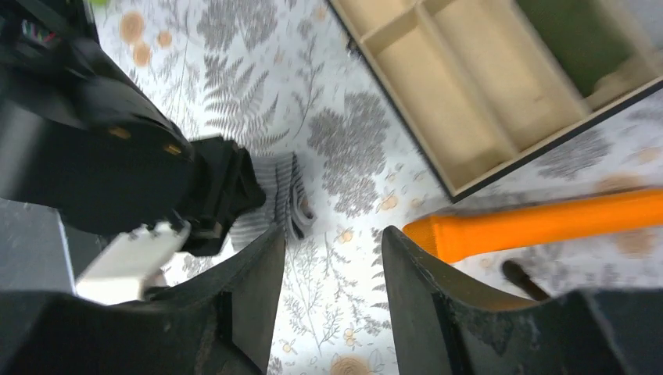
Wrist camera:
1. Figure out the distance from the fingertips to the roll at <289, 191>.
Roughly 23.6 centimeters
